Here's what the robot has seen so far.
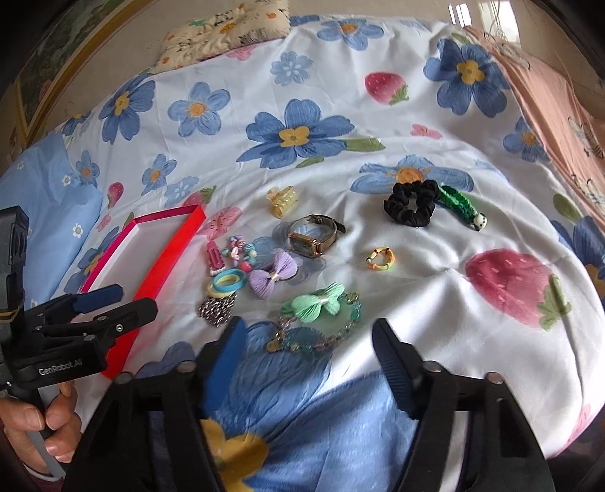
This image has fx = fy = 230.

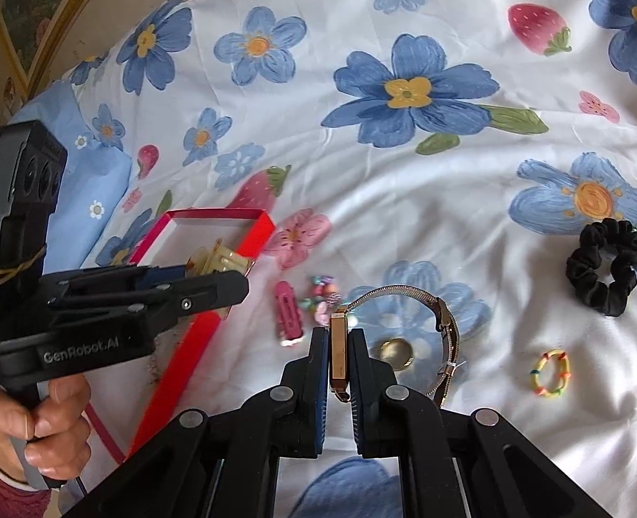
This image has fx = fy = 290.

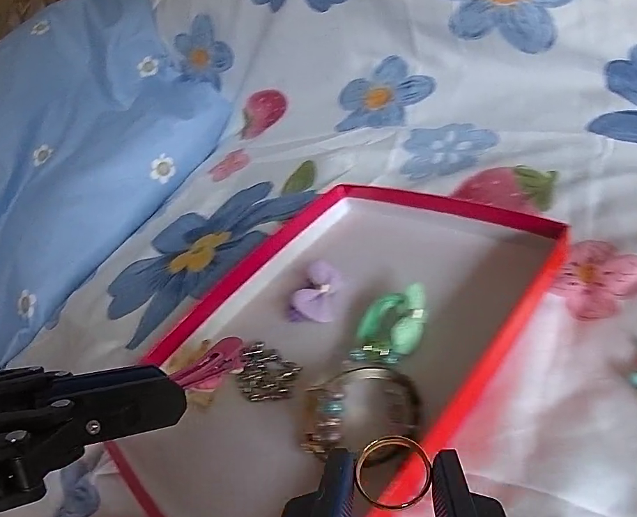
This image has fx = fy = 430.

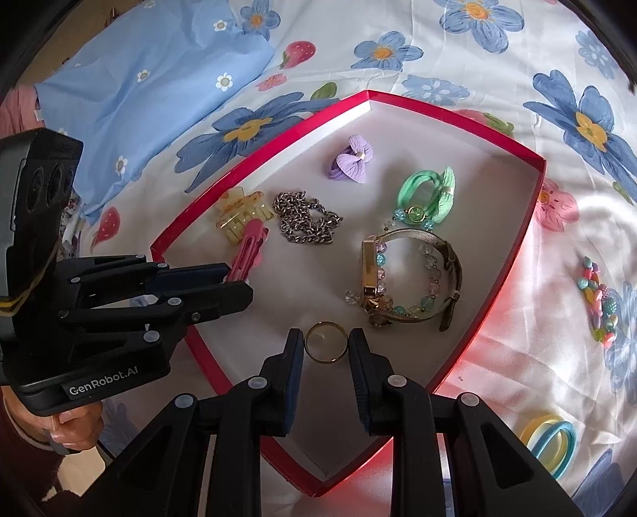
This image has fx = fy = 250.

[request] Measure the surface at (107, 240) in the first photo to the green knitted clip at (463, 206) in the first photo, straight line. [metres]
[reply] The distance is about 0.776 m.
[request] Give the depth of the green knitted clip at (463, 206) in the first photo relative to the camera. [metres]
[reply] That's 0.223 m.
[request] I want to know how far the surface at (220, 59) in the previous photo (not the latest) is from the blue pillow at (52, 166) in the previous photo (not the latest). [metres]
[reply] Roughly 0.374 m.
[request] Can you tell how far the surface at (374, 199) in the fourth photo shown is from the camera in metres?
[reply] 0.174 m, roughly.
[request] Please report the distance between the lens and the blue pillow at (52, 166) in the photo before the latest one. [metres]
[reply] It's 0.711 m away.
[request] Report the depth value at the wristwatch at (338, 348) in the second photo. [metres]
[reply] The camera is 0.112 m from the wristwatch at (338, 348) in the second photo.
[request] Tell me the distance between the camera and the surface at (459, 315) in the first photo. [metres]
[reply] The surface at (459, 315) in the first photo sits about 0.138 m away.
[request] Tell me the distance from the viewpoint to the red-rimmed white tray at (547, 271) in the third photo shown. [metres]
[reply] Estimated at 0.219 m.
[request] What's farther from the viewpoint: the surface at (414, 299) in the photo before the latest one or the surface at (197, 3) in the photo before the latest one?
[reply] The surface at (197, 3) in the photo before the latest one is further away.
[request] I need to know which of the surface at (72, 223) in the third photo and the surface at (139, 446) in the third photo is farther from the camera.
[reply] The surface at (72, 223) in the third photo is further away.
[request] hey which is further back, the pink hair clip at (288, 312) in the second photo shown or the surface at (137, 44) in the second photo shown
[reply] The farther one is the surface at (137, 44) in the second photo shown.
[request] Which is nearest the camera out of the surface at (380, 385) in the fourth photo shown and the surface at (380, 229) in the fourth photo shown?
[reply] The surface at (380, 385) in the fourth photo shown, it seems.
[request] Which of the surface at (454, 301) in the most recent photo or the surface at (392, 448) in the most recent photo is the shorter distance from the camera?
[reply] That would be the surface at (392, 448) in the most recent photo.
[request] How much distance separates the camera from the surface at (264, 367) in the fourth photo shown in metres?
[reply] It's roughly 0.092 m from the lens.
